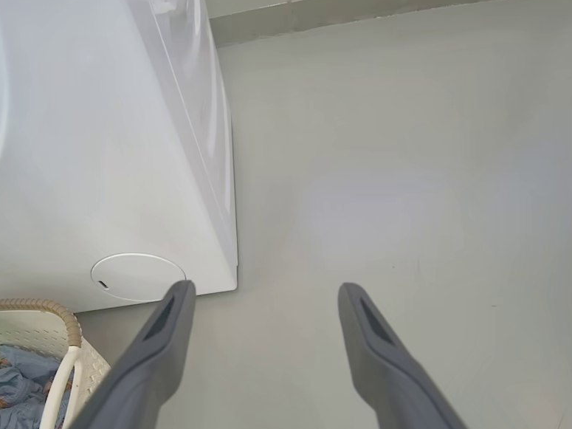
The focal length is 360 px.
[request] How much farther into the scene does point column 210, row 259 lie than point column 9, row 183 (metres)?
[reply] 0.128 meters
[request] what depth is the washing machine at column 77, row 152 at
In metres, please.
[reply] 0.270 meters
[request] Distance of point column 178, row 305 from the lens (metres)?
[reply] 0.084 meters
